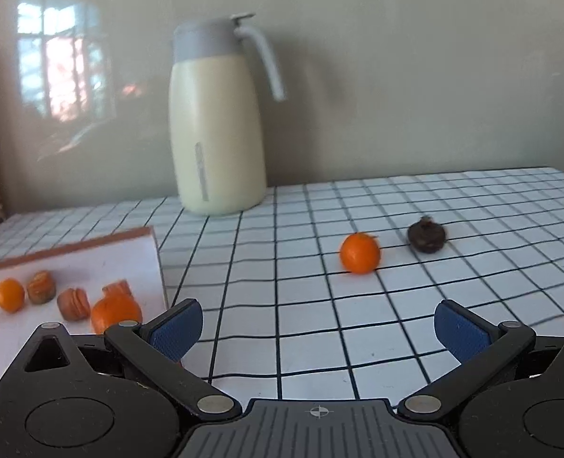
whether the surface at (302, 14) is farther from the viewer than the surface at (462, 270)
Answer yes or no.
yes
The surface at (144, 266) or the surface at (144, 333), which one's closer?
surface at (144, 333)
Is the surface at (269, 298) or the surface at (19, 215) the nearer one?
surface at (269, 298)
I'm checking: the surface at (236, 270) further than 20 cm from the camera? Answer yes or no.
yes
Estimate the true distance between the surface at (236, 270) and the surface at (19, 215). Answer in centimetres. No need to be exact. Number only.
57
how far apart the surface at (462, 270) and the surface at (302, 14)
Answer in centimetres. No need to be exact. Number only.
47
